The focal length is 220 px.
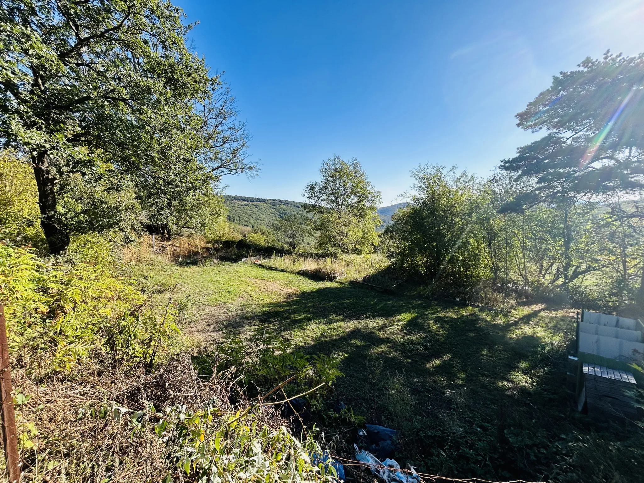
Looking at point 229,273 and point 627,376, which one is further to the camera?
point 229,273

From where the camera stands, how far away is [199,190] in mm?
7535

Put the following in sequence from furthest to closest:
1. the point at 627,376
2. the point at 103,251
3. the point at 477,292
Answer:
the point at 477,292
the point at 103,251
the point at 627,376

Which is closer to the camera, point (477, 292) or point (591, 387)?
point (591, 387)

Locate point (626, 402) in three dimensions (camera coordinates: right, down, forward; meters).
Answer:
(3.12, 1.65, 2.25)

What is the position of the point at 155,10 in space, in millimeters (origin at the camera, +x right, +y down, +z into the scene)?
(-3365, -4653, 4441)

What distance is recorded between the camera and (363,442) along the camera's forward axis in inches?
83.5

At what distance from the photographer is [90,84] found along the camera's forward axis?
373 cm

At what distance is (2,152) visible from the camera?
188 inches

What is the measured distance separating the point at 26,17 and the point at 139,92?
1449 millimetres

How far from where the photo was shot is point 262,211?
162 feet

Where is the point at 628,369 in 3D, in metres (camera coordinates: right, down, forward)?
(3.73, 1.56, 2.68)

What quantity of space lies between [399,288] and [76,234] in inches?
344

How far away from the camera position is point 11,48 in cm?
296

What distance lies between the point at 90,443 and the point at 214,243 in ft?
44.2

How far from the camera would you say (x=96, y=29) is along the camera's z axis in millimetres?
4203

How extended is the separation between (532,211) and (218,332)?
8454mm

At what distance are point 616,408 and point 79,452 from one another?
178 inches

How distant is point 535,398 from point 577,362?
0.76m

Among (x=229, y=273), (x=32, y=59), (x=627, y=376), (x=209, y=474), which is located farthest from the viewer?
(x=229, y=273)

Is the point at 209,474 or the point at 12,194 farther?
the point at 12,194

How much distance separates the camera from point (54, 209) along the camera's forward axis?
451cm

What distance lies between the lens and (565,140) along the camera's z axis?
4609mm
